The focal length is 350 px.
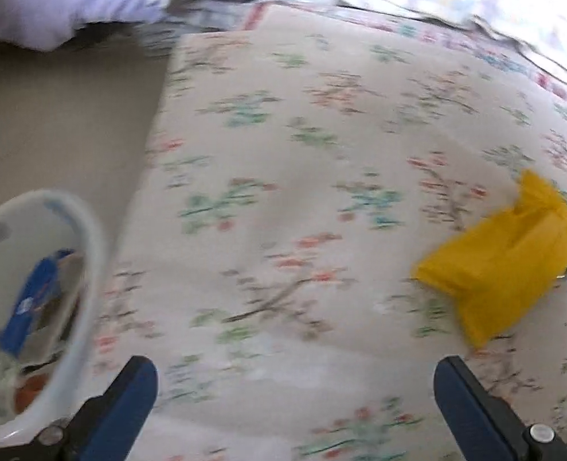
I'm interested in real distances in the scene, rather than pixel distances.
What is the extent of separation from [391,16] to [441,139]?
0.174 m

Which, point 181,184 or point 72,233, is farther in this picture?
point 72,233

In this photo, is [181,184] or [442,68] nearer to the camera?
[181,184]

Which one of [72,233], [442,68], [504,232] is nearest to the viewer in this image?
[504,232]

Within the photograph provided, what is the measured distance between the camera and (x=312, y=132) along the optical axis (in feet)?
0.736

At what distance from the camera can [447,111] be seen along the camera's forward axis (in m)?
0.242

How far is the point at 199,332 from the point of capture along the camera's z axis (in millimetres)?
157

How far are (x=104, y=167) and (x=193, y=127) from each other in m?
0.511

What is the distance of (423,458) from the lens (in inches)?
4.90

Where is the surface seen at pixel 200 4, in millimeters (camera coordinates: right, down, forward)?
(-120, -326, 423)

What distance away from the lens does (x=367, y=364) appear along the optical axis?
149 mm

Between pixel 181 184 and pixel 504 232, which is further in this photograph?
pixel 181 184

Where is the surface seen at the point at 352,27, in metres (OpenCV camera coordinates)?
(0.064, -0.197, 0.295)

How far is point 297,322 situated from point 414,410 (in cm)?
6.9

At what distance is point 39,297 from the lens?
224 millimetres

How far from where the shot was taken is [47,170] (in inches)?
25.44

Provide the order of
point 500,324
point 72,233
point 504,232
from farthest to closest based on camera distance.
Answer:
point 72,233 → point 504,232 → point 500,324

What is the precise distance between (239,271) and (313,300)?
39mm

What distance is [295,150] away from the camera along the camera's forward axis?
21.6 cm

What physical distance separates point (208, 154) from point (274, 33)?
5.81 inches

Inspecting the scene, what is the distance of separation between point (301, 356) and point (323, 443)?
0.135 ft

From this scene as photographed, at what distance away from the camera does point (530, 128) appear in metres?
0.241

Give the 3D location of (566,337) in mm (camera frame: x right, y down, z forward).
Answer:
(166, 58, 150)
